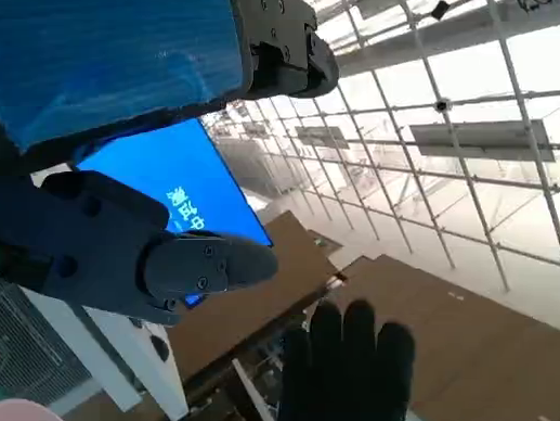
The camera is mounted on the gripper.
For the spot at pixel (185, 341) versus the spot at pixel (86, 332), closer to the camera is the spot at pixel (86, 332).
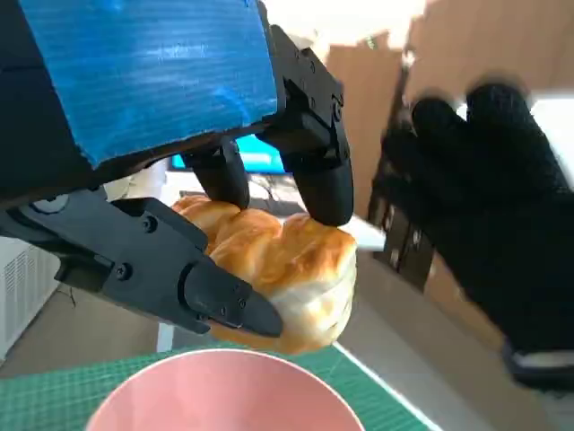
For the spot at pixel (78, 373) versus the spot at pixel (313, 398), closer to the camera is the spot at pixel (313, 398).
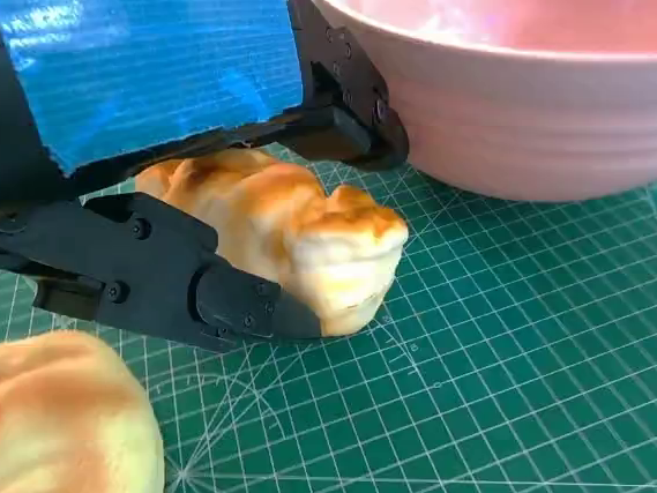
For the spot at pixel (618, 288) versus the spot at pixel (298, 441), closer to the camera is the spot at pixel (298, 441).
